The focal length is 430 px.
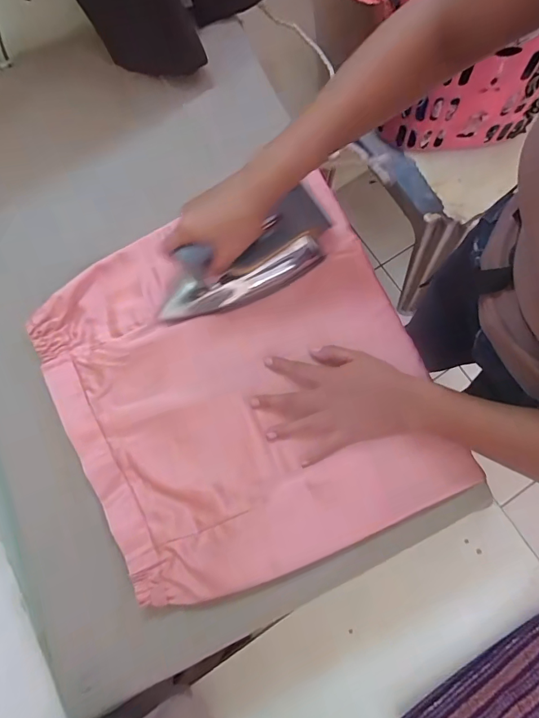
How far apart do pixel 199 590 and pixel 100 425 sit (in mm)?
204

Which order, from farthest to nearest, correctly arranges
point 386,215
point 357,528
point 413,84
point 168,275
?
point 386,215 → point 168,275 → point 357,528 → point 413,84

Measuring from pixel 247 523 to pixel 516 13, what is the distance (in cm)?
49.1

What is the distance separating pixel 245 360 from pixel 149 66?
0.542 m

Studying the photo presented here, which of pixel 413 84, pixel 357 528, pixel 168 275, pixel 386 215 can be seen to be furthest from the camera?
pixel 386 215

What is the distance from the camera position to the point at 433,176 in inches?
37.76

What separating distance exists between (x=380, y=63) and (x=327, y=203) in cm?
19.6

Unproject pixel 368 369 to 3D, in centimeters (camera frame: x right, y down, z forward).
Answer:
(10.8, 1.1, 45.9)

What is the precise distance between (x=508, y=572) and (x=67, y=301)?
2.135ft

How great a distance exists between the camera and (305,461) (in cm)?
47.7

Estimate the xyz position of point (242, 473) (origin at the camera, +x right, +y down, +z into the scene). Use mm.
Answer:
(-27, 123, 480)

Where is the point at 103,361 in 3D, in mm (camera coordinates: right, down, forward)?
(-186, 2, 520)

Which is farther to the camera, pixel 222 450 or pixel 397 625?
pixel 397 625

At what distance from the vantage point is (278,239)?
1.676ft

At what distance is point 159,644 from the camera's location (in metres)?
0.464

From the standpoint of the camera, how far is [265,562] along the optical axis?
1.457 ft

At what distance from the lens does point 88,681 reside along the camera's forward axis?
0.462 metres

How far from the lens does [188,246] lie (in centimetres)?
44.5

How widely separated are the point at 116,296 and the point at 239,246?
0.189 meters

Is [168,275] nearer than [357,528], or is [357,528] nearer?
[357,528]

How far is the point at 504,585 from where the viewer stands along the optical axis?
54.9 cm

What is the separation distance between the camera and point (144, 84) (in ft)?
1.993
